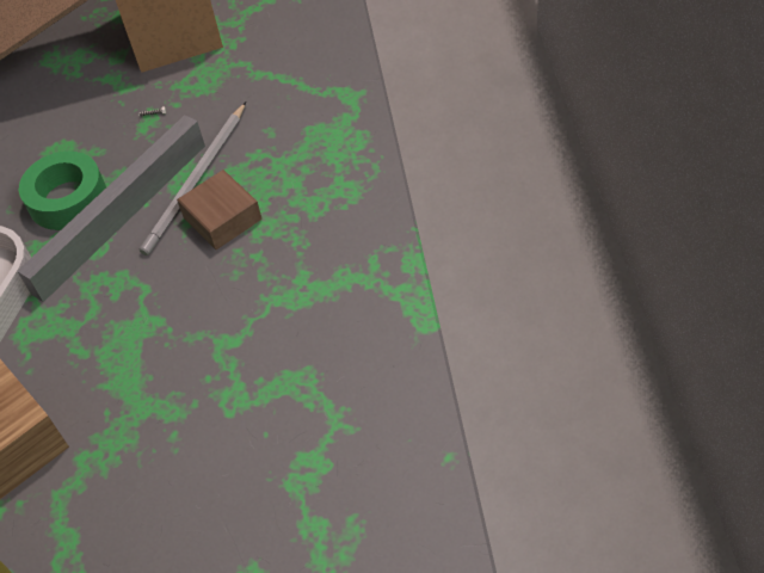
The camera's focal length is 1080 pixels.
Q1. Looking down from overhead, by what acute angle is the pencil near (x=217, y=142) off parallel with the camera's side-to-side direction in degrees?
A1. 67

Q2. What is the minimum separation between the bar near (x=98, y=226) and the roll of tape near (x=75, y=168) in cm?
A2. 1

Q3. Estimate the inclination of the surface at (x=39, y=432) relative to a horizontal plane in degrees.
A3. 90

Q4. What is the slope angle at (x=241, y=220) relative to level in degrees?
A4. 89

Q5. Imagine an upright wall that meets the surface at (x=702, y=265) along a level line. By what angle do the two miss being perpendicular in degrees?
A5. 90

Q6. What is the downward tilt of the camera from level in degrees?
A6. 53

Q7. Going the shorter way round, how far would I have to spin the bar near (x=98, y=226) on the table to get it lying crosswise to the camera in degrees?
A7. 54

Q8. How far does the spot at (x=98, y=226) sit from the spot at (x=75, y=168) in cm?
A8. 6

